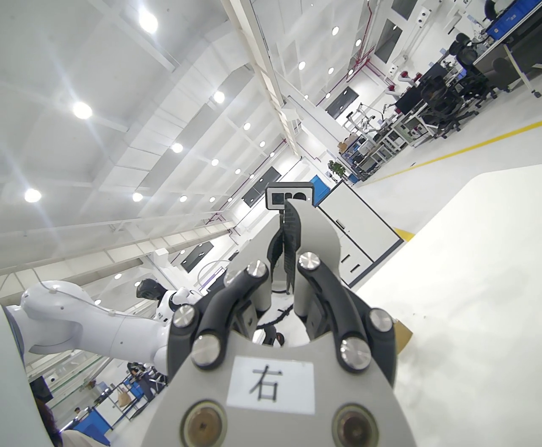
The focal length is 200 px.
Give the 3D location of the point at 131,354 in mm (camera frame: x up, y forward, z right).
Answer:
(-318, 421, -320)

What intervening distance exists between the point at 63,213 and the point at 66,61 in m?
2.42

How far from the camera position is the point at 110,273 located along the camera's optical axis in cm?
437.7

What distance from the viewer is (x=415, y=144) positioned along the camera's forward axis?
4528 mm

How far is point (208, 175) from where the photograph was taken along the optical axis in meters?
5.50

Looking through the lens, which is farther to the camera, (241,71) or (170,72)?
(241,71)

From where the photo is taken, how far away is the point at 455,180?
2.04 meters

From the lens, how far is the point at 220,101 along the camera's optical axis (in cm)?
406.8

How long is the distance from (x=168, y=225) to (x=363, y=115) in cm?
636.5

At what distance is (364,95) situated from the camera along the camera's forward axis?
5.92 metres

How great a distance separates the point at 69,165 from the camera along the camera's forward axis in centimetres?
289.6

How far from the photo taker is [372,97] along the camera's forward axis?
5.82 meters

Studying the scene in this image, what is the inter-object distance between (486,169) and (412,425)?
2.37m

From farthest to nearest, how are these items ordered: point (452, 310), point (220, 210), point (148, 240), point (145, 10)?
point (220, 210)
point (148, 240)
point (145, 10)
point (452, 310)

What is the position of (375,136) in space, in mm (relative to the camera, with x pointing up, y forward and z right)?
(2013, 5327, 2691)

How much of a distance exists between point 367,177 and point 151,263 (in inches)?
249.08

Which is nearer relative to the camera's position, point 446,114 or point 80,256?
point 446,114

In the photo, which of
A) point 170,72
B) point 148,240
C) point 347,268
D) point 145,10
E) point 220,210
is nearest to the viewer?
point 347,268

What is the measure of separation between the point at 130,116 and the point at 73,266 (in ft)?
10.10

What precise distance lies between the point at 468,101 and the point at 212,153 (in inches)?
210.55

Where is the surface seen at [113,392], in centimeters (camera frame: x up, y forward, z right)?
(-369.8, 366.3, -331.4)

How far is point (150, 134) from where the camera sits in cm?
336.6

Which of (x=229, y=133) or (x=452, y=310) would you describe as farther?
(x=229, y=133)
